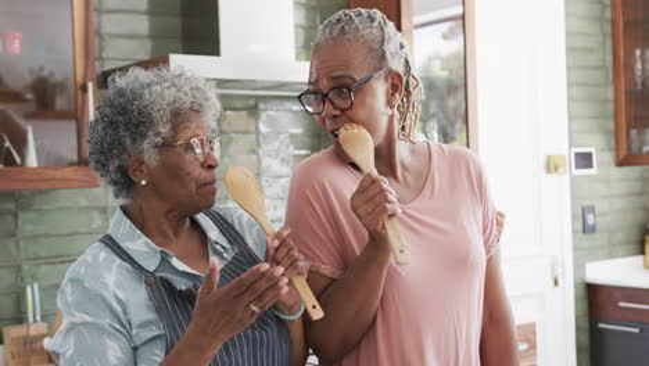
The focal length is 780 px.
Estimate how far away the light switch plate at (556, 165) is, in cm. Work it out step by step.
Endpoints: (545, 164), (567, 164)
Actual size ≈ 10.3 cm
Apparent size = 567 - 545 = 22 px
Distance from the camera = focal length × actual size / apparent size = 780 × 10.3 / 22 = 365.2 cm
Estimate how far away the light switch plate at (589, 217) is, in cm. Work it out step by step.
Endpoints: (588, 204), (589, 234)
Actual size ≈ 15.5 cm
Apparent size = √((589 - 588)² + (234 - 204)²) = 30 px
Distance from the camera = focal length × actual size / apparent size = 780 × 15.5 / 30 = 403.0 cm
